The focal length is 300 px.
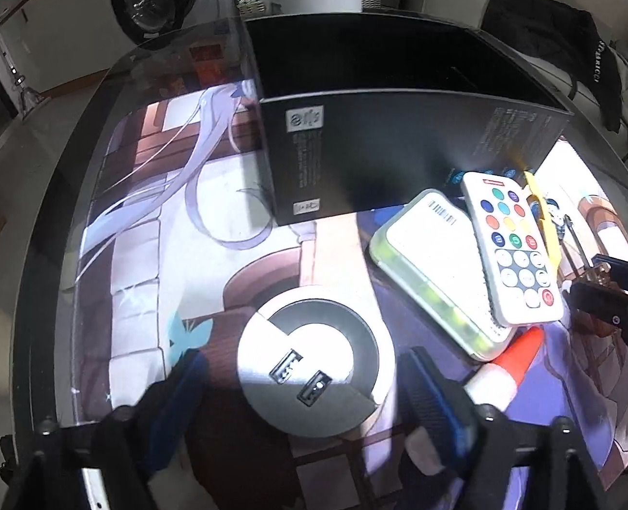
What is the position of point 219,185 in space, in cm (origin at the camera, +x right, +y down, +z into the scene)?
(-5.5, -4.1, 16.6)

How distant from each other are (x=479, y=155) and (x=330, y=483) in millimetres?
171

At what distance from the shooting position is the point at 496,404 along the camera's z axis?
8.9 cm

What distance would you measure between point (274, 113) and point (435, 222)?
88mm

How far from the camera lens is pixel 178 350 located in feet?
0.393

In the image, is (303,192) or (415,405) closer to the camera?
(415,405)

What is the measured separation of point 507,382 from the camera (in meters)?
0.093

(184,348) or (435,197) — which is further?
(435,197)

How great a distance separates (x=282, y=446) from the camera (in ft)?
0.334

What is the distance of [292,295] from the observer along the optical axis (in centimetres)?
11.6

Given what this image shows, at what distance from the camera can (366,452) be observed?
0.330 feet

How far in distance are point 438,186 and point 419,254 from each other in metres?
0.053

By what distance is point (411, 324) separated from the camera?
128 mm

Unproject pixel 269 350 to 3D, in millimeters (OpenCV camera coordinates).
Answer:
(-16, 35, 105)

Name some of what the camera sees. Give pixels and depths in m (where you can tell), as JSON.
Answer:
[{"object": "white remote", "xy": [510, 246], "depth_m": 0.120}, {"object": "round grey USB hub", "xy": [312, 362]}, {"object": "flat white case", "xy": [432, 265], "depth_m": 0.122}, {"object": "open black box", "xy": [404, 111], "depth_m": 0.103}, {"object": "red-capped glue bottle", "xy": [506, 366], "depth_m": 0.099}]

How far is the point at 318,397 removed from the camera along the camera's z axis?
98 millimetres

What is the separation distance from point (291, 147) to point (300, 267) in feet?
0.188
